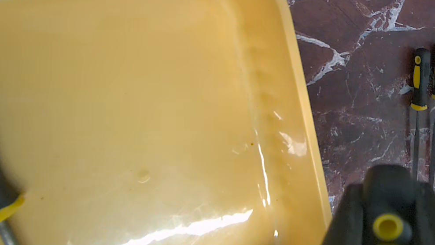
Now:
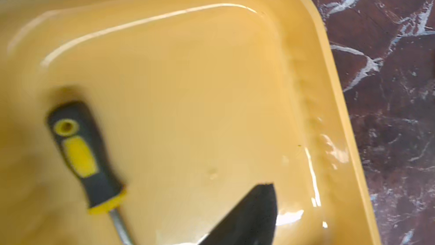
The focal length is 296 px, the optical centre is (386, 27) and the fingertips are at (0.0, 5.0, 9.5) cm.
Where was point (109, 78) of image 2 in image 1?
[7, 57]
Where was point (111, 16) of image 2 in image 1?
out of view
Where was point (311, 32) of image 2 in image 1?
[275, 16]
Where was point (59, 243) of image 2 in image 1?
out of view
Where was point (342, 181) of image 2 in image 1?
[299, 183]
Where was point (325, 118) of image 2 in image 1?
[283, 114]
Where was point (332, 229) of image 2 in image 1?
[284, 235]
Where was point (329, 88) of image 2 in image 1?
[291, 81]
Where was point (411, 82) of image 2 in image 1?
[378, 79]
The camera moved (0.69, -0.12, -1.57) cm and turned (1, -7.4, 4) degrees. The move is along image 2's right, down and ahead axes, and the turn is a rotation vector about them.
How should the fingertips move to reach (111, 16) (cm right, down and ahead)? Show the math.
In image 1: out of view, so can't triangulate
Depth by eye ~ 17.1 cm
Right of the camera = (x - centre x) * depth / focal length = (111 - 386) * 17.1 / 296 = -15.9 cm
Down from the camera = (y - centre y) * depth / focal length = (16 - 27) * 17.1 / 296 = -0.6 cm
Offset = (right, down, depth) - fingertips = (-15.9, -0.6, 17.1) - (0.0, 5.0, 9.5) = (-15.9, -5.6, 7.6) cm
Between the fingers? no
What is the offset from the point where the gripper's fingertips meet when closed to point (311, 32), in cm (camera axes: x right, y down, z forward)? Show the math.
In image 1: (275, 16)
Lens distortion: small
With the camera's turn undone = (275, 16) rotated by (-1, 7.4, -4) degrees = (317, 28)
Shift in x = 317 - 311 = 6 px, too small to triangulate
Depth by eye ~ 18.9 cm
Right of the camera = (x - centre x) * depth / focal length = (311 - 386) * 18.9 / 296 = -4.8 cm
Down from the camera = (y - centre y) * depth / focal length = (32 - 27) * 18.9 / 296 = 0.3 cm
Offset = (right, down, depth) - fingertips = (-4.8, 0.3, 18.9) - (0.0, 5.0, 9.5) = (-4.8, -4.7, 9.4) cm
Between the fingers? no
